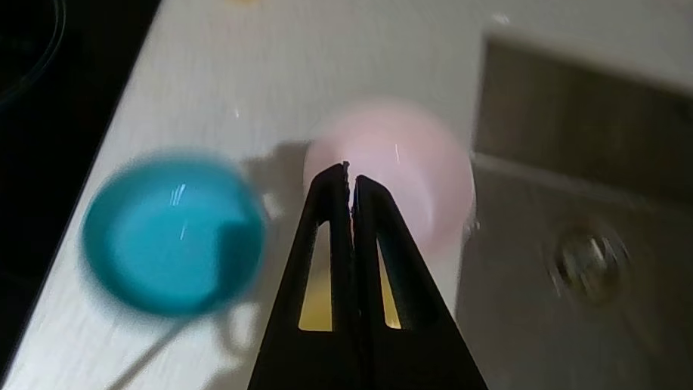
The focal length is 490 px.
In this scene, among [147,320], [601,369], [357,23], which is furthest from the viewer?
[601,369]

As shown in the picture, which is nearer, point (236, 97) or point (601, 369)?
point (236, 97)

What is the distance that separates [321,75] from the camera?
0.384 m

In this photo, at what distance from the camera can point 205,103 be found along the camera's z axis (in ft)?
1.134

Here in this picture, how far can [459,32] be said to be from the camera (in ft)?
1.449

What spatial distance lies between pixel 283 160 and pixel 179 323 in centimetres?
13.1

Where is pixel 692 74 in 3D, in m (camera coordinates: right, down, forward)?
(0.325, -0.114, 0.500)

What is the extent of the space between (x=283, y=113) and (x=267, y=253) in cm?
10.7

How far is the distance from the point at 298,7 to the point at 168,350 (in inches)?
11.06

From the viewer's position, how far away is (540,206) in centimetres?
66.1

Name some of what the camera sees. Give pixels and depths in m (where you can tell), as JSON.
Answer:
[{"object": "blue bowl", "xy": [168, 229], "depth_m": 0.307}, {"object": "pink bowl", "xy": [410, 161]}, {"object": "yellow bowl", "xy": [316, 301]}]

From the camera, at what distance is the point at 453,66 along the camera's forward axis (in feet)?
1.398

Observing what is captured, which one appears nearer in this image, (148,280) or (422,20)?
(148,280)

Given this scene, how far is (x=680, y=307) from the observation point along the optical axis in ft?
2.138

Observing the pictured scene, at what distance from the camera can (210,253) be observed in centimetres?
30.6

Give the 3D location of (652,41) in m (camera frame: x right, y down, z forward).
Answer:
(0.291, -0.147, 0.504)

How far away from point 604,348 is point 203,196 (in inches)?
20.72

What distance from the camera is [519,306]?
0.603 m
